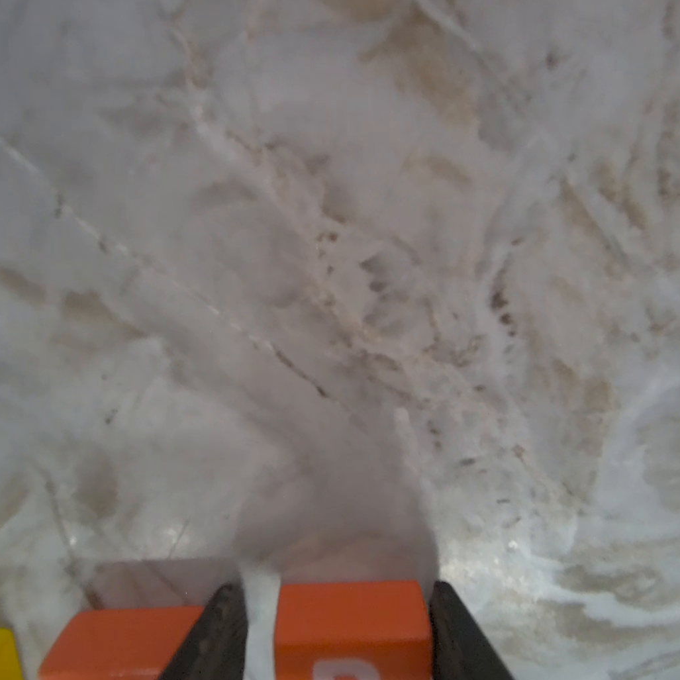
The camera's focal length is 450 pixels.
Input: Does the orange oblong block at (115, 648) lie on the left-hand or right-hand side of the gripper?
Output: Left.
